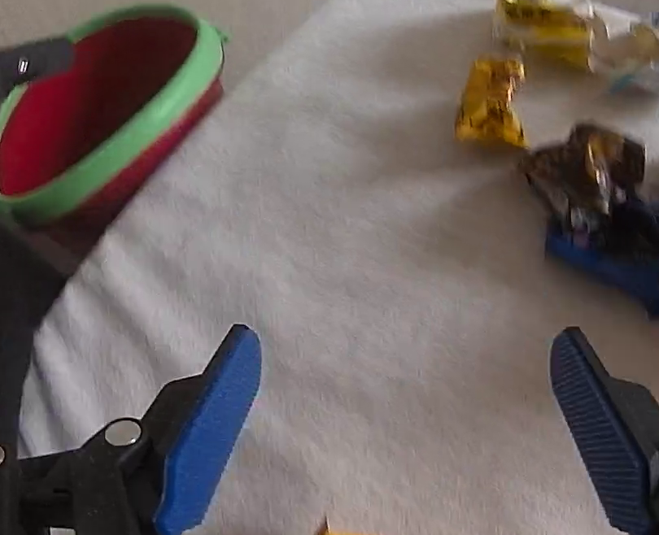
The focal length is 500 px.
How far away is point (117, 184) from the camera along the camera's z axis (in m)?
0.315

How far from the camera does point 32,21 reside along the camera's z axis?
0.461m

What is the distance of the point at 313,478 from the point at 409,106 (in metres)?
0.226

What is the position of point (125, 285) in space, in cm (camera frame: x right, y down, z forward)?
(-12.6, 1.4, 29.1)

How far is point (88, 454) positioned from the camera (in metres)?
0.074

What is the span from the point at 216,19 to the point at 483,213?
0.487 m

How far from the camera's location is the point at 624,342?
0.662 ft

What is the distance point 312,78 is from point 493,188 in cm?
15.8

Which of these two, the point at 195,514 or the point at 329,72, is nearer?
the point at 195,514

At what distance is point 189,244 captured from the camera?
0.963ft

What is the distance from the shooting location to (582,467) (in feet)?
0.599

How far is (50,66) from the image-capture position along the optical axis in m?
0.192

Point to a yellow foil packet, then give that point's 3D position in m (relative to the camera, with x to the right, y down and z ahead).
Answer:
(491,102), at (0.086, -0.088, 0.247)

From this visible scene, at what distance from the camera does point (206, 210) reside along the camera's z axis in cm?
30.3

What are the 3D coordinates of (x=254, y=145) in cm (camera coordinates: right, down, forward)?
(-5.1, -7.9, 31.9)

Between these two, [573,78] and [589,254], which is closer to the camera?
[589,254]

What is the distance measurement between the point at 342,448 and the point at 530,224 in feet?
0.481

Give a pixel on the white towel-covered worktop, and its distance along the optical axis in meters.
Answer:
[372, 230], 0.267 meters

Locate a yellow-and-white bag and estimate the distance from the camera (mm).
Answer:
[538, 23], 269 mm

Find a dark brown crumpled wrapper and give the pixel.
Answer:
(587, 165)
